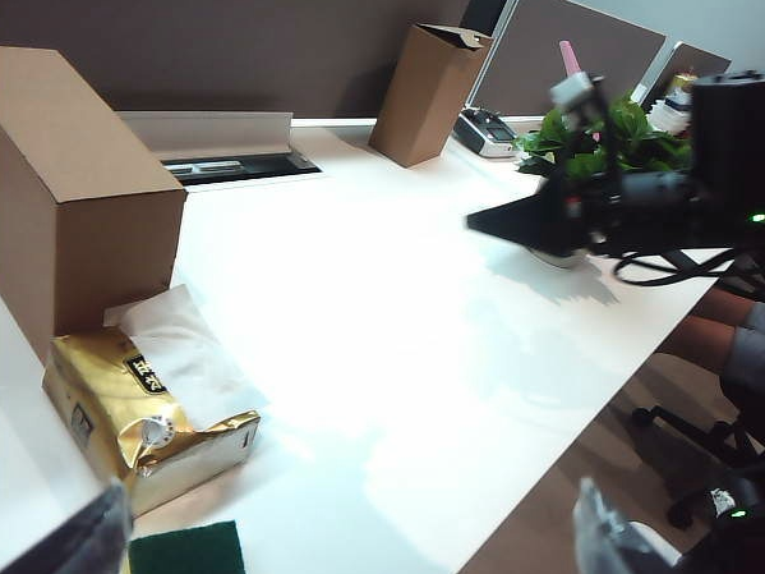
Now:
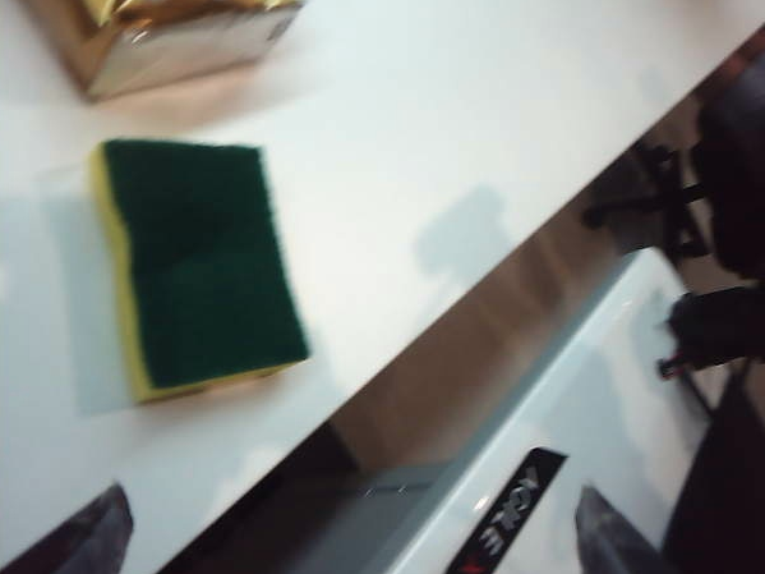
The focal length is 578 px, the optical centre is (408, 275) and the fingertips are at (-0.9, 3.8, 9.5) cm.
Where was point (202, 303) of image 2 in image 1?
out of view
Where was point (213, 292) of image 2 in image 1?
out of view
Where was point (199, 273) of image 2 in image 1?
out of view
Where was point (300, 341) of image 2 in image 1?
out of view
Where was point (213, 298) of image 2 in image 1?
out of view
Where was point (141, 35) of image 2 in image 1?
[151, 470]
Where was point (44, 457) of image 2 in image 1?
out of view
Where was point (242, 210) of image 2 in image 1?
[222, 568]
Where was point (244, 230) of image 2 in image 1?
out of view
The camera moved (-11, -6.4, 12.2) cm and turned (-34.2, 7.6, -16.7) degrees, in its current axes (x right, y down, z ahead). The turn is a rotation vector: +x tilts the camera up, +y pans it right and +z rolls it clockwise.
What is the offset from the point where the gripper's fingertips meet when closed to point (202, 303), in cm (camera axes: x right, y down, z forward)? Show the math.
Same point in image 1: out of view, so can't triangulate
Estimated depth ~ 23.6 cm
Right of the camera = (x - centre x) * depth / focal length = (202 - 408) * 23.6 / 578 = -8.4 cm
Down from the camera = (y - centre y) * depth / focal length = (303 - 275) * 23.6 / 578 = 1.1 cm
From the fingertips = (right, down, depth) - fingertips = (-8.4, 1.1, 23.6) - (-0.9, 3.8, 9.5) = (-7.5, -2.7, 14.1) cm
Between the fingers? no
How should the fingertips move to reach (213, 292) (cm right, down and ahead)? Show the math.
Same point in image 1: out of view, so can't triangulate
Estimated depth ~ 24.0 cm
Right of the camera = (x - centre x) * depth / focal length = (213 - 408) * 24.0 / 578 = -8.1 cm
Down from the camera = (y - centre y) * depth / focal length = (292 - 275) * 24.0 / 578 = 0.7 cm
From the fingertips = (right, down, depth) - fingertips = (-8.1, 0.7, 24.0) - (-0.9, 3.8, 9.5) = (-7.2, -3.1, 14.5) cm
Between the fingers? no
